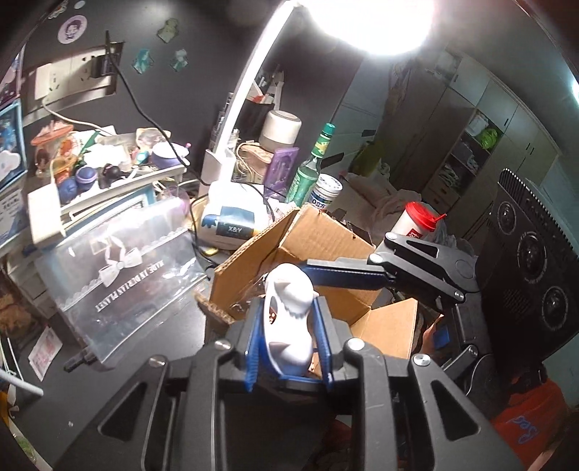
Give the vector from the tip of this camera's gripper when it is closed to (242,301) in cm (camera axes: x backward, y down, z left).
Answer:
(-14.1, 3.7, 5.9)

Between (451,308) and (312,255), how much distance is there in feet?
0.644

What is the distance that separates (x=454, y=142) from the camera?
67.31 inches

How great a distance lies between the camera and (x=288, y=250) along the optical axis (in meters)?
0.291

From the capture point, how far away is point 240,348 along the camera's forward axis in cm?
8.1

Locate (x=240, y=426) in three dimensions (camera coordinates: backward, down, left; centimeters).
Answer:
(-20.9, 23.4, 6.2)

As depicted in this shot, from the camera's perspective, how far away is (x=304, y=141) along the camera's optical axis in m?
0.536

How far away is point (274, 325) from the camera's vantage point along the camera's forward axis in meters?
0.098

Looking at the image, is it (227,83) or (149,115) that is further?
(227,83)

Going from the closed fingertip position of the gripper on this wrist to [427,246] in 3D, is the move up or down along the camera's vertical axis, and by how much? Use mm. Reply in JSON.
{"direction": "up", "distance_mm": 33}

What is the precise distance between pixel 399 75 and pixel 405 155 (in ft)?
3.274

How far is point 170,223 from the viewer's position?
10.89 inches

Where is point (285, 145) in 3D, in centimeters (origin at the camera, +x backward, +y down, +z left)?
(-50.3, -24.0, 0.7)

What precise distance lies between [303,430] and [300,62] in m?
0.749

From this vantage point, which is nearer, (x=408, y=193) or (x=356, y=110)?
(x=356, y=110)

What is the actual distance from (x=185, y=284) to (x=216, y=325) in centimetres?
16.1

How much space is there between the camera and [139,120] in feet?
0.986

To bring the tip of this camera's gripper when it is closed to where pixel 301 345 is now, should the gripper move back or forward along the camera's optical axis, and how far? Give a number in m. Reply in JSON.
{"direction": "back", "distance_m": 0.037}

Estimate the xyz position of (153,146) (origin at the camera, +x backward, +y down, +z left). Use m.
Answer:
(-0.274, -0.153, 0.211)

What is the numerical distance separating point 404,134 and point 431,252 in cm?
257.7

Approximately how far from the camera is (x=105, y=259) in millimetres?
202

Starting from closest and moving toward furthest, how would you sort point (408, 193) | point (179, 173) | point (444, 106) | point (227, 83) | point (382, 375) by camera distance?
point (382, 375) < point (179, 173) < point (227, 83) < point (408, 193) < point (444, 106)

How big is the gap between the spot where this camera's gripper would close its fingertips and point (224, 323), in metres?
0.050

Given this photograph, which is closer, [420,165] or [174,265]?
[174,265]

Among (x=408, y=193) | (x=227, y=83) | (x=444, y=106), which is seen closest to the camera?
(x=227, y=83)

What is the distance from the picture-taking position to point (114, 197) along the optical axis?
0.213 m

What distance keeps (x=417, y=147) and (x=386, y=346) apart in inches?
102.07
